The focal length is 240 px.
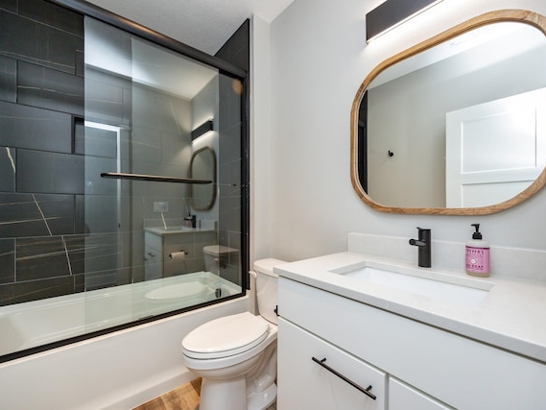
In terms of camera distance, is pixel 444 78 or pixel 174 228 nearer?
pixel 444 78

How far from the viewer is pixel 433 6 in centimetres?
100

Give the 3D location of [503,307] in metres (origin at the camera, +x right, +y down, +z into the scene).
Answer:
(0.56, 0.25, 0.56)

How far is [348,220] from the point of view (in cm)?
134

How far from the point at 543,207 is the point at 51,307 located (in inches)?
101

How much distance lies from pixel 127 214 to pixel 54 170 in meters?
0.54

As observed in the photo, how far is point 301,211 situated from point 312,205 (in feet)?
0.34

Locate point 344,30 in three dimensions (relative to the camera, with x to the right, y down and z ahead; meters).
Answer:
(0.41, -0.99, 1.35)

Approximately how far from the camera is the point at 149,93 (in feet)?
6.16

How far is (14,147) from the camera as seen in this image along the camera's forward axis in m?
1.61

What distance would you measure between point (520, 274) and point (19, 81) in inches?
112

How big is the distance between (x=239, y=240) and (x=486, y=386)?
5.46ft

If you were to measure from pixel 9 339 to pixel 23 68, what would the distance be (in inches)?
66.5

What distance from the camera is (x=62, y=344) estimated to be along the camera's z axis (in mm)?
1233

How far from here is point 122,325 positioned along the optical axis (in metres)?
1.40

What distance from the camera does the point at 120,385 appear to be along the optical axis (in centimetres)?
133

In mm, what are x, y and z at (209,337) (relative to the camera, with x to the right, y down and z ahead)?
(-312, 658, 1203)

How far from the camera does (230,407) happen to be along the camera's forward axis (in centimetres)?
116

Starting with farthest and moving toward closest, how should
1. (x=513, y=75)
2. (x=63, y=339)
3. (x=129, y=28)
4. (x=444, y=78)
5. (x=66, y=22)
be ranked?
(x=66, y=22) → (x=129, y=28) → (x=63, y=339) → (x=444, y=78) → (x=513, y=75)

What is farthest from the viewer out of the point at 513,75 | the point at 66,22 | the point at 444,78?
the point at 66,22

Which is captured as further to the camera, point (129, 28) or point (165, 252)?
point (165, 252)

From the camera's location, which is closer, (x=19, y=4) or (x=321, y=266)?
(x=321, y=266)

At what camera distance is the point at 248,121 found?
1.93 m
